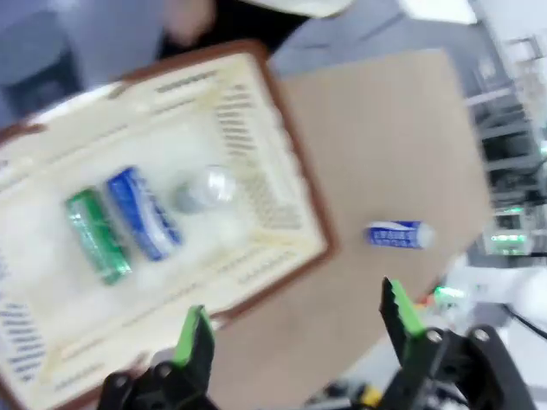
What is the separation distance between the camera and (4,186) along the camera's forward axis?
29.0 cm

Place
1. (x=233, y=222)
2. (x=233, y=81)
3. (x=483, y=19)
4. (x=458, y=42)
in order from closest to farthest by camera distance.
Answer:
(x=233, y=81) < (x=233, y=222) < (x=458, y=42) < (x=483, y=19)

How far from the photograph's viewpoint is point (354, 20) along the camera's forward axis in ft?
5.903

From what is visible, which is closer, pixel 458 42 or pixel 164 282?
pixel 164 282

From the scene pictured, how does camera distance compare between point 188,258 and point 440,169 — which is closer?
point 188,258

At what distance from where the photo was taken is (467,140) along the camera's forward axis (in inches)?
33.18

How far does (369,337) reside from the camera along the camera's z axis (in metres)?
0.623

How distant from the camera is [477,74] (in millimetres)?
2625

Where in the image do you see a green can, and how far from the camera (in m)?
(98, 236), 0.357 m

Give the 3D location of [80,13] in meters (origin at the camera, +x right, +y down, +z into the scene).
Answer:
(-0.838, -0.835, 0.990)

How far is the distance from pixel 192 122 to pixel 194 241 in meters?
0.185

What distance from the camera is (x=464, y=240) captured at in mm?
810

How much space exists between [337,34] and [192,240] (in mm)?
1748

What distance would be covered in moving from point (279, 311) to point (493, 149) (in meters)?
2.648

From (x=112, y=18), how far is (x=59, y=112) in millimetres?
1217

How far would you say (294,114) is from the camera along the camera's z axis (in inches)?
22.01

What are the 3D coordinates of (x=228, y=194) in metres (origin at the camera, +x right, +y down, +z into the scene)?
(-0.052, -0.012, 0.355)

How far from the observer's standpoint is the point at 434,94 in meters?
0.772
